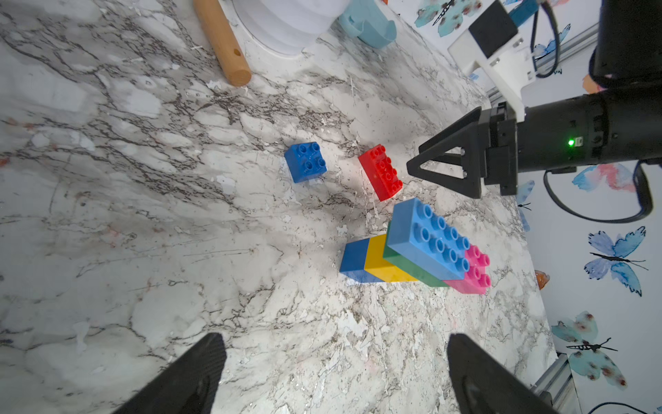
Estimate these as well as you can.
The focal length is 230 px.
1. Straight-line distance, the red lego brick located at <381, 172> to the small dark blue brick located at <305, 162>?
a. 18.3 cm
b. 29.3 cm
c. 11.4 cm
c
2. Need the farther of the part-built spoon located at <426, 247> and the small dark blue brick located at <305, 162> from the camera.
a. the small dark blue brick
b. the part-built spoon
a
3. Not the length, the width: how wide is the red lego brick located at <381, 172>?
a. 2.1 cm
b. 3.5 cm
b
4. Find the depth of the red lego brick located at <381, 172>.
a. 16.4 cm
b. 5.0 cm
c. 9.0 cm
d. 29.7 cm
d
